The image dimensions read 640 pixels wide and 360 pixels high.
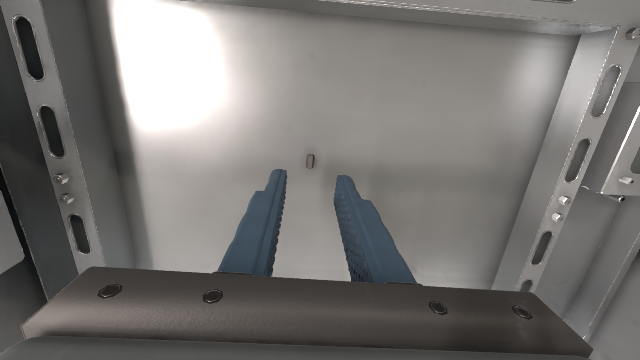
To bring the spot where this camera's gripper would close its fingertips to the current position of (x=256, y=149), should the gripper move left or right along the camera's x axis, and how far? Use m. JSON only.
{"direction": "left", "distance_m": 0.056}

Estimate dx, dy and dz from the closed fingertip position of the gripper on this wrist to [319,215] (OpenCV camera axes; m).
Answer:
(0.007, 0.034, 0.090)

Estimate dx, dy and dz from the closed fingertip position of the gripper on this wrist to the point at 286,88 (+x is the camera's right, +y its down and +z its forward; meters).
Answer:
(-0.024, -0.090, 0.043)

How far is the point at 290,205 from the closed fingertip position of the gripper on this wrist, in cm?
9.1

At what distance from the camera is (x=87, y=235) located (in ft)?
0.811

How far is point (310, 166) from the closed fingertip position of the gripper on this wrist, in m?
0.066

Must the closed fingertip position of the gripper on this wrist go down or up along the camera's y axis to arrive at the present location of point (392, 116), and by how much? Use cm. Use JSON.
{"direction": "up", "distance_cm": 6.8}

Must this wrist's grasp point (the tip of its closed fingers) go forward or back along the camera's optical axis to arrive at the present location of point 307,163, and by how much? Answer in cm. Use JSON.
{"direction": "forward", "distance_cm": 6.3}

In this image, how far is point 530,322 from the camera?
71mm

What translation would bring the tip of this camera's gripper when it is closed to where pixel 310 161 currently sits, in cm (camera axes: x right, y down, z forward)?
(-0.2, -2.4, 6.1)

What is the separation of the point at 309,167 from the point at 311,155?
0.012 meters

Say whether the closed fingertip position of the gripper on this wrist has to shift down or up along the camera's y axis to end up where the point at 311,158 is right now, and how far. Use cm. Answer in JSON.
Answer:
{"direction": "up", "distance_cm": 2.7}

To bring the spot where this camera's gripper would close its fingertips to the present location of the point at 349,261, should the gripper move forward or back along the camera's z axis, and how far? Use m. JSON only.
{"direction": "back", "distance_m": 0.072}

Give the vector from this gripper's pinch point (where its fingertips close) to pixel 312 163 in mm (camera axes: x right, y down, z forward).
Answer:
(0, -22, 63)

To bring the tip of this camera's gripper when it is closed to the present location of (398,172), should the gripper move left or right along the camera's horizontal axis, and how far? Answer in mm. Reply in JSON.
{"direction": "right", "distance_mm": 90}

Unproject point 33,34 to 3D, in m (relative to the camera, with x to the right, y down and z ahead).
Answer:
(-0.203, -0.103, 0.191)

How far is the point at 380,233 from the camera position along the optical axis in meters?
0.127

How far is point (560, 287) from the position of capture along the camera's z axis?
352mm
